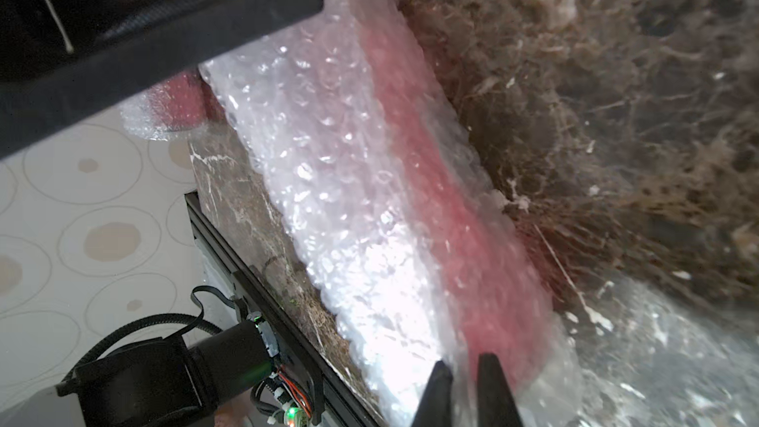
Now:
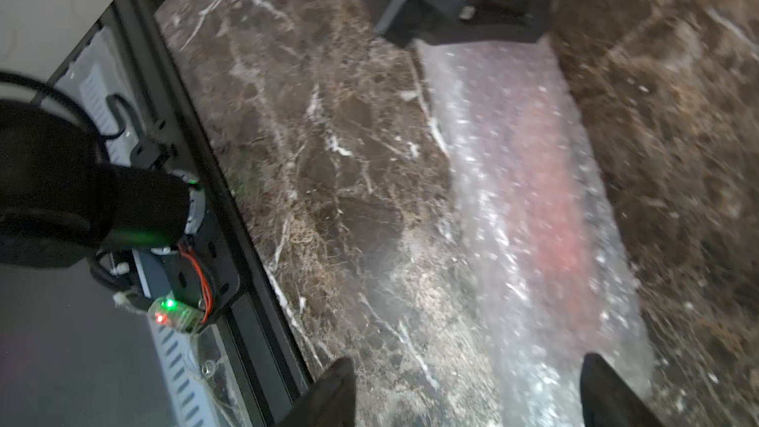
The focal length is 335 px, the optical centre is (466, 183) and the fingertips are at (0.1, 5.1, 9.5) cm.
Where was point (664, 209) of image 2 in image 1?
[498, 85]
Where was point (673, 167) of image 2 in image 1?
[475, 22]
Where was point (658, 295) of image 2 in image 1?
[554, 200]
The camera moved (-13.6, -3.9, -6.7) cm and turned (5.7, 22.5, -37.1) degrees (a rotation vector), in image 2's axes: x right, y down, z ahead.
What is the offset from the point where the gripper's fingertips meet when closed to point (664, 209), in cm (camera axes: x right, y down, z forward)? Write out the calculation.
Match in image 1: (498, 85)
Lens distortion: small
Corrected for the turn = (498, 85) rotated by (-5.7, -22.5, 37.1) degrees = (416, 115)
Disparity in x = 416 - 664 = -248 px
Pixels from centre = 416 - 466 = -50 px
Depth = (focal length * move right - pixels from centre * move ahead) / disparity = (335 * (-13.6) - (-50) * (-6.7)) / (-248) = (-4556 - 335) / (-248) = -4891 / (-248) = 19.7 cm
Right of the camera = (x - centre x) * depth / focal length = (664 - 466) * 19.7 / 335 = 11.6 cm
Down from the camera = (y - centre y) * depth / focal length = (209 - 183) * 19.7 / 335 = 1.5 cm
Offset = (right, down, depth) - fingertips = (11.6, 1.5, 19.7) - (0.1, 5.1, 9.5) = (11.5, -3.6, 10.2) cm
Is that point where the fingertips would close? no
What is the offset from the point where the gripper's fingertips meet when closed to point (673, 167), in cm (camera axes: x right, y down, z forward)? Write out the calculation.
Match in image 1: (475, 22)
Lens distortion: small
Corrected for the turn = (475, 22) rotated by (-5.7, -22.5, 37.1) degrees = (436, 54)
Disparity in x = 436 - 673 = -237 px
Pixels from centre = 436 - 466 = -30 px
Depth = (focal length * move right - pixels from centre * move ahead) / disparity = (335 * (-13.6) - (-30) * (-6.7)) / (-237) = (-4556 - 201) / (-237) = -4757 / (-237) = 20.1 cm
Right of the camera = (x - centre x) * depth / focal length = (673 - 466) * 20.1 / 335 = 12.4 cm
Down from the camera = (y - centre y) * depth / focal length = (167 - 183) * 20.1 / 335 = -1.0 cm
Offset = (right, down, depth) - fingertips = (12.4, -1.0, 20.1) - (0.1, 5.1, 9.5) = (12.3, -6.1, 10.6) cm
Is that point where the fingertips would close? no
